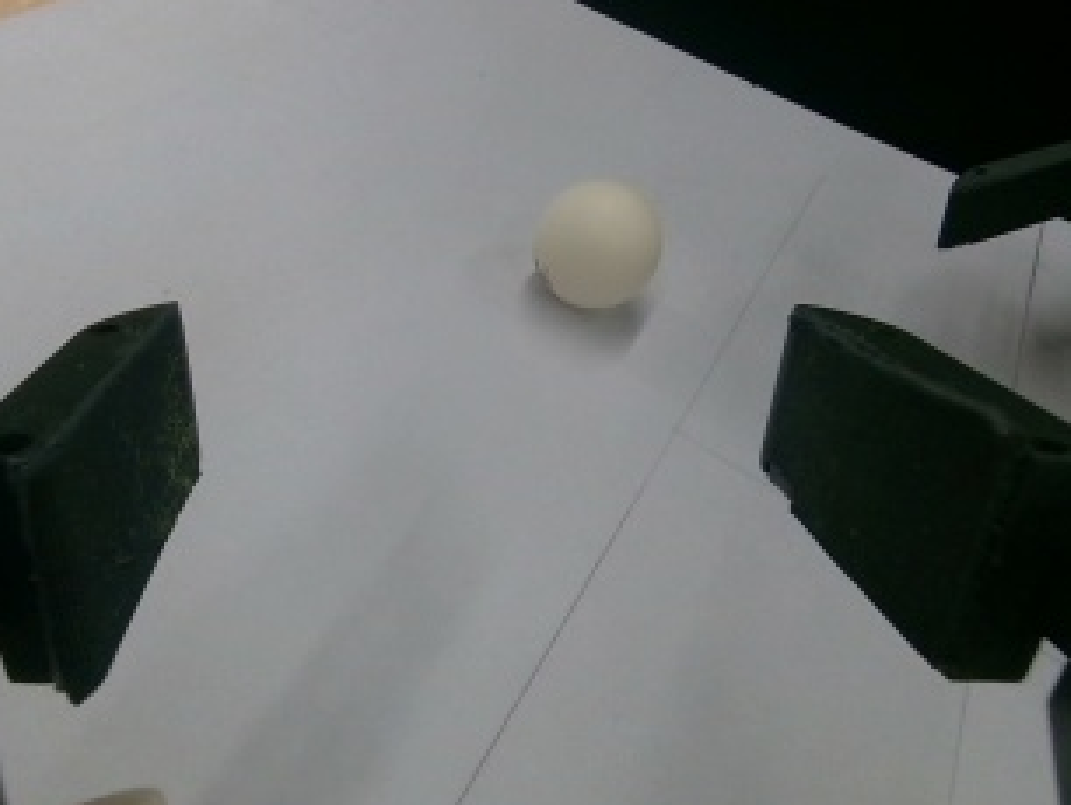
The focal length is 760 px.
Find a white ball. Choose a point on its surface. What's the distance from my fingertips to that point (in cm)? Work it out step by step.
Where the fingertips would meet: at (466, 383), depth ≈ 10.8 cm
White ball: at (596, 250), depth ≈ 22.3 cm
Ahead = object depth - fingertip depth = 22.3 - 10.8 = 11.5 cm
Right of the fingertips ≈ 4.3 cm
Down from the fingertips ≈ -4.4 cm
Total distance = √(ahead² + right² + down²) = √(11.5² + 4.3² + (-4.4)²) = 13.0 cm
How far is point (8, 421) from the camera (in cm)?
7.4
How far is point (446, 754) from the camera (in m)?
0.155
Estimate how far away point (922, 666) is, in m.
0.189
